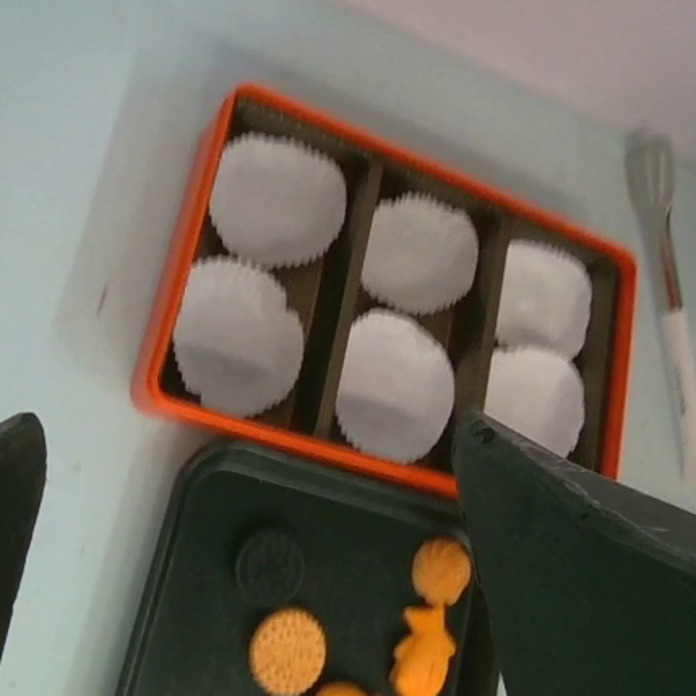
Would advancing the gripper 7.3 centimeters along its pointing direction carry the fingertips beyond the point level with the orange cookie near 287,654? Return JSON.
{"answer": true}
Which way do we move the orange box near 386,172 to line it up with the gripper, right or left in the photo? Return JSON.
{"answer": "left"}
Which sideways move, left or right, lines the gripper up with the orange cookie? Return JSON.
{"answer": "right"}
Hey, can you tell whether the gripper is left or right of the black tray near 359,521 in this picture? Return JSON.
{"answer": "left"}
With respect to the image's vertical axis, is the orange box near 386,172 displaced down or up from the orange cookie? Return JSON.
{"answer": "up"}
